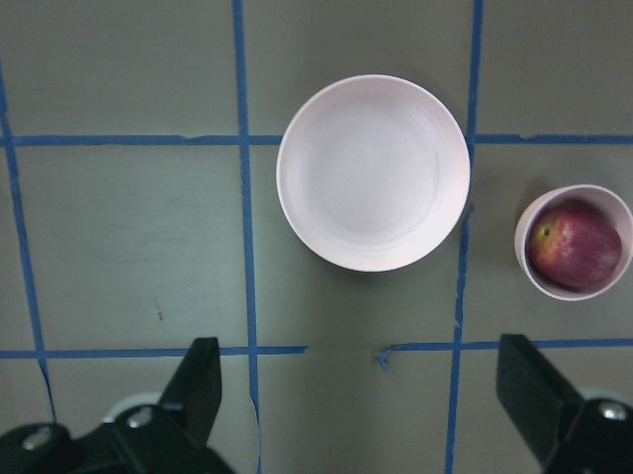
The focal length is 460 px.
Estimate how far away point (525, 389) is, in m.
0.12
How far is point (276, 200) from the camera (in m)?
0.50
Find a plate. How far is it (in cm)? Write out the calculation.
Pixel: (373, 170)
Edge pixels: (373, 75), (373, 271)
Span in the image = 271 − 75 = 196 px
Physical span ≈ 20.4 cm
Distance from the camera = focal length × physical span / span in the image = 460 × 20.4 / 196 = 47.9 cm
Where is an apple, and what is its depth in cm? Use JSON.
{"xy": [577, 246], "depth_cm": 45.6}
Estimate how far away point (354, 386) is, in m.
0.55
